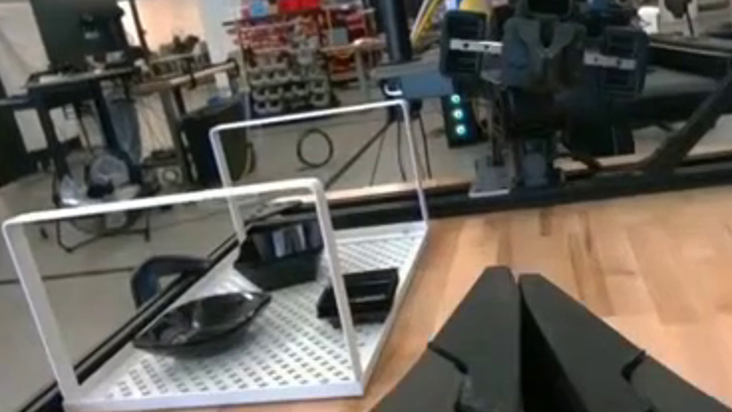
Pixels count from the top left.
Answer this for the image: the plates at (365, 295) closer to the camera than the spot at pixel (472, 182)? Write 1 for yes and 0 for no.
1
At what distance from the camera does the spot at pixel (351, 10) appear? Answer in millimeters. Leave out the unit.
3813
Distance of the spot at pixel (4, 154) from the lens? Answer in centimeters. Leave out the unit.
444.0
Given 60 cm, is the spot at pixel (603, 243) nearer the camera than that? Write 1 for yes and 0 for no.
1
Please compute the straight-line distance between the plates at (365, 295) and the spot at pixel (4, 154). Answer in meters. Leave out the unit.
4.591
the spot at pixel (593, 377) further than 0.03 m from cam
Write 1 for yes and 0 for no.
1
